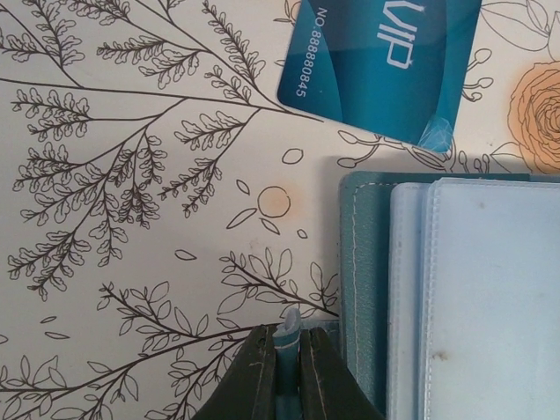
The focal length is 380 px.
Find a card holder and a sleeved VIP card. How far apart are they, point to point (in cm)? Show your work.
Card holder: pixel (512, 268), depth ≈ 10.3 cm
Sleeved VIP card: pixel (375, 68), depth ≈ 11.1 cm
Difference in the image plane ≈ 6.8 cm
Depth difference = 11.1 − 10.3 = 0.8 cm
Distance = √(difference in the image plane² + depth difference²) = √(6.8² + 0.8²) = 6.8 cm
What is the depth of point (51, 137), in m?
0.097
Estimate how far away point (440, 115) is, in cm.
11.4
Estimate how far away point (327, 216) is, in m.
0.107
